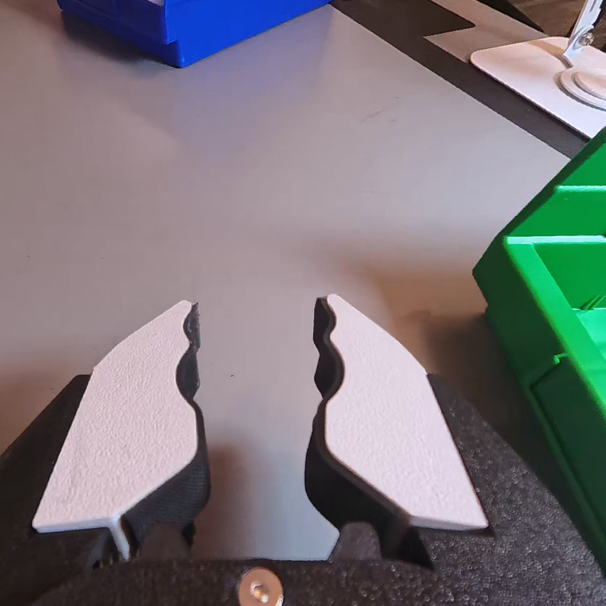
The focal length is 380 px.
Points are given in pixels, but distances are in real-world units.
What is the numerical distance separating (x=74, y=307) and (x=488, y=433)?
195 mm

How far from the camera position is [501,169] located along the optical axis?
1.058 feet

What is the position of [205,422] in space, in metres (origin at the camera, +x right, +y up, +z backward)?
(-0.045, -0.055, -0.165)

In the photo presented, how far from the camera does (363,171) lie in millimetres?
297

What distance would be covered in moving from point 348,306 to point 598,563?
0.447 ft

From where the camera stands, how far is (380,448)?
7.4 centimetres

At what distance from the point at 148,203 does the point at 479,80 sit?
1.163ft

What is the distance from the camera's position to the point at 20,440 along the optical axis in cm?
6.7

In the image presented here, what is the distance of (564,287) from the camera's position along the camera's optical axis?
21.9 centimetres

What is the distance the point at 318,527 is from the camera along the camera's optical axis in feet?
0.483

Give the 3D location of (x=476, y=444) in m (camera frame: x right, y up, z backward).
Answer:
(0.033, -0.028, -0.077)

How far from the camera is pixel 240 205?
0.840 ft

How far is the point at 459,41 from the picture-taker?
467mm

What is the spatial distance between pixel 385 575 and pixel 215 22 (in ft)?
1.417

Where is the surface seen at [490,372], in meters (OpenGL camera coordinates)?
(0.094, -0.037, -0.205)

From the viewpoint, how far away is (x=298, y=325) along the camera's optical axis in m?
0.205
